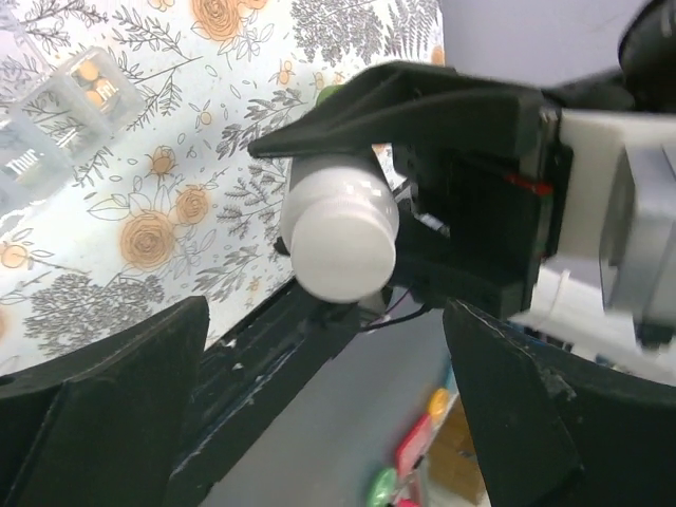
How far would the fingers have to move in a straight line to touch the white cap in centimeters? Return JSON.

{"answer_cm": 2.0}

